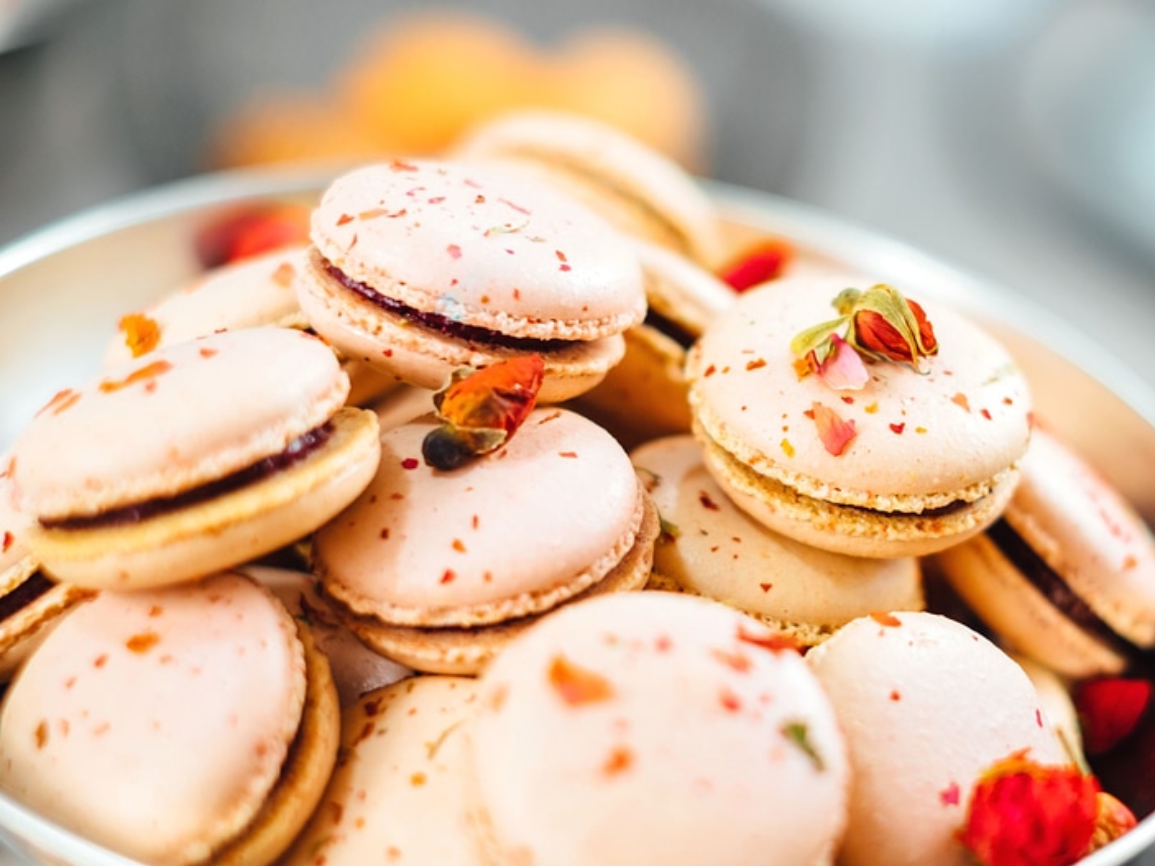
The camera is separated from the macaron filling seen at 199,490 by 0.24 m.
Between the speckled macaron top seen at 881,414 and the macaron seen at 193,459, the lens is nearest to the macaron.
In the comparison between the spot at 850,391 and the spot at 531,768, the closer to the camera is the spot at 531,768.
Going straight from the spot at 1121,658 to the macaron filling seen at 199,490 covers 0.14 m.
Along the camera's viewing axis, the edible flower garnish seen at 1030,817 is 0.24 m out.
The photo places the macaron shell seen at 222,518 at a depth of 0.23 m.
